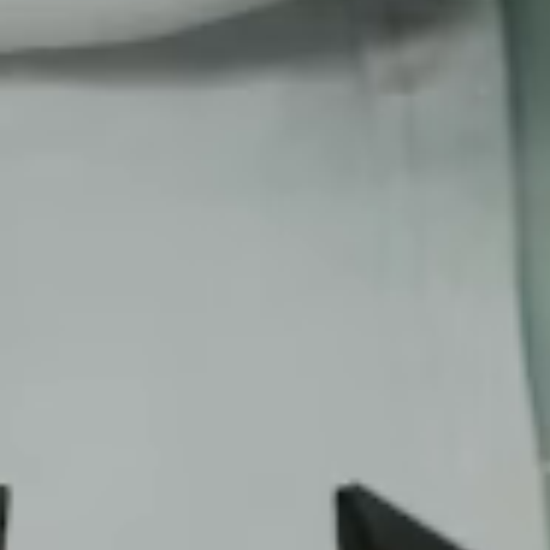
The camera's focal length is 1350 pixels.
The depth of the surface at (109, 121) is 243 mm.
The depth of the surface at (369, 209) is 227 mm.
The depth of the surface at (416, 493) is 242 mm.
The depth of the surface at (446, 209) is 220 mm.
The depth of the surface at (8, 73) is 250 mm.
The depth of the surface at (481, 2) is 204 mm.
The surface at (280, 470) appears at a camera distance of 255 mm.
